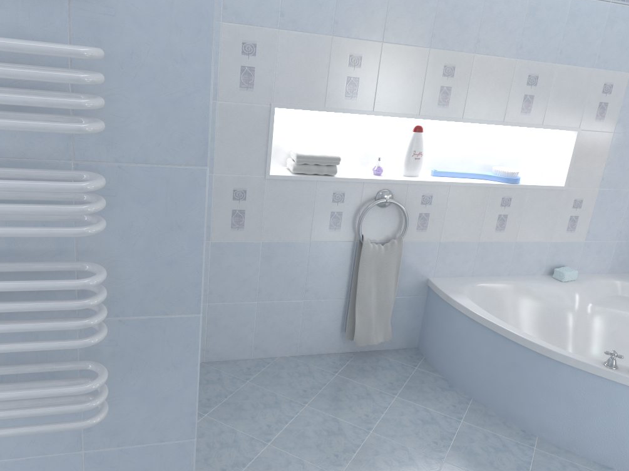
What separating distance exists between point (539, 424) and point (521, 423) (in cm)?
9

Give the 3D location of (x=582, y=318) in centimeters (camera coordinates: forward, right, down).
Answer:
(322, 156, 48)

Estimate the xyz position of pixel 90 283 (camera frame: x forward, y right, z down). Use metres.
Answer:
(1.01, -0.41, 0.09)

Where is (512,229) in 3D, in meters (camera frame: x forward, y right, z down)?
(3.21, 1.15, -0.03)

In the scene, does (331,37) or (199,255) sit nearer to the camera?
(199,255)

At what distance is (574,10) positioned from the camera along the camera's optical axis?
287 centimetres

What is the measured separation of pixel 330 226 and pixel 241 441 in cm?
112

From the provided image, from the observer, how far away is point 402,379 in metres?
2.93

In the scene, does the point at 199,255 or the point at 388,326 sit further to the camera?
the point at 388,326

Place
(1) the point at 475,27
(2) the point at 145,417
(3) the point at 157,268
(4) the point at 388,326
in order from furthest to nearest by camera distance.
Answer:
(4) the point at 388,326 → (1) the point at 475,27 → (2) the point at 145,417 → (3) the point at 157,268

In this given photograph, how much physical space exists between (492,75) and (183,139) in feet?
7.22

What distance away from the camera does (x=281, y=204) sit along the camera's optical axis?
274 centimetres

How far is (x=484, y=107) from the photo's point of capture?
9.51 ft

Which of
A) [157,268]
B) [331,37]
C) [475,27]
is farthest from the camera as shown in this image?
[475,27]

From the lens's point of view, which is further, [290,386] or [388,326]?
[388,326]

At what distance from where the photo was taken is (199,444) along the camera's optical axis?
230 centimetres

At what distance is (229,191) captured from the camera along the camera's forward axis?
2639mm

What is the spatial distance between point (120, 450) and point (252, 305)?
5.25ft

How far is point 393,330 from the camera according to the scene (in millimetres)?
3193

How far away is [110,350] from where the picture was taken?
3.93 feet

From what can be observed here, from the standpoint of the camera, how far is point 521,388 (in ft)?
8.53

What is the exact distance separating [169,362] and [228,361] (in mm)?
1720

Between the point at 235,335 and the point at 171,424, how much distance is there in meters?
1.60
